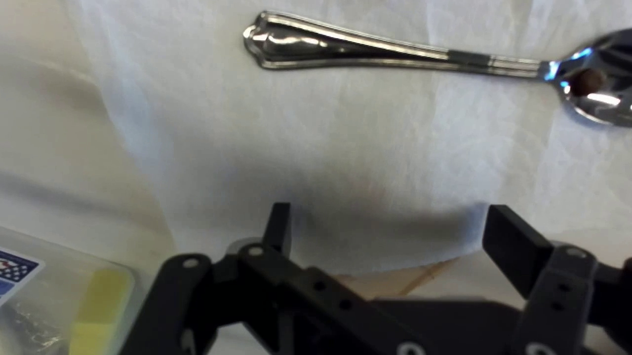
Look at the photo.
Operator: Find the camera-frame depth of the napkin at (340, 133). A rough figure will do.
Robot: ~6 inches.
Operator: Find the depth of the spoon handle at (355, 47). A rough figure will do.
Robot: ~5 inches.
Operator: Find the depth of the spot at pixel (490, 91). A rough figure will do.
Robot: ~5 inches.
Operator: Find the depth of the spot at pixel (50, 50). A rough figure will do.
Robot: ~5 inches.
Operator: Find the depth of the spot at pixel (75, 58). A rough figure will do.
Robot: ~5 inches.
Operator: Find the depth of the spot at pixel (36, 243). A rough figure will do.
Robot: ~7 inches.
